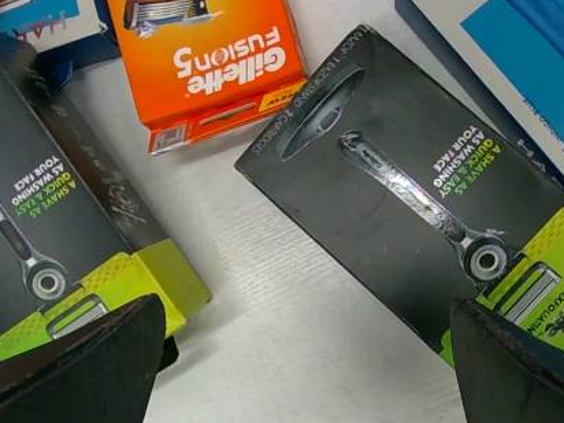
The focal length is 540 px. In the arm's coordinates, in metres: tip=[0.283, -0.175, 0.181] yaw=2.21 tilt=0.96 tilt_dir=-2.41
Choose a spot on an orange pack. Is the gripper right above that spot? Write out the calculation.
Orange pack: pixel (207, 32)
Going straight down, the gripper lands at: (358, 292)
Error right in the image: about -0.084 m
Error up in the image: about 0.146 m
Image right, in the arm's axes = (cos(yaw), sin(yaw)) = (cos(2.21), sin(2.21)) = (-0.597, 0.803)
Image up, in the arm's axes = (-sin(yaw), cos(yaw)) = (-0.803, -0.597)
Move = error right * image right + error up * image up = -0.084 * (-0.597, 0.803) + 0.146 * (-0.803, -0.597) = (-0.067, -0.155) m
New position = tip + move = (0.283, -0.175) + (-0.067, -0.155) = (0.216, -0.330) m
Length of the move = sqrt((-0.067)^2 + (-0.155)^2) = 0.169 m
Lined up (within 0.02 m)? 0.169 >= 0.02, so no
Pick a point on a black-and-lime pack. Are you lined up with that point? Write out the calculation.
Black-and-lime pack: pixel (434, 211)
Going straight down, the gripper lands at: (358, 292)
Error right in the image: about 0.041 m
Error up in the image: about 0.040 m
Image right, in the arm's axes = (cos(yaw), sin(yaw)) = (cos(2.21), sin(2.21)) = (-0.597, 0.803)
Image up, in the arm's axes = (-sin(yaw), cos(yaw)) = (-0.803, -0.597)
Move = error right * image right + error up * image up = 0.041 * (-0.597, 0.803) + 0.040 * (-0.803, -0.597) = (-0.057, 0.009) m
New position = tip + move = (0.283, -0.175) + (-0.057, 0.009) = (0.226, -0.166) m
Length of the move = sqrt((-0.057)^2 + 0.009^2) = 0.058 m
Lined up (within 0.02 m)? 0.058 >= 0.02, so no
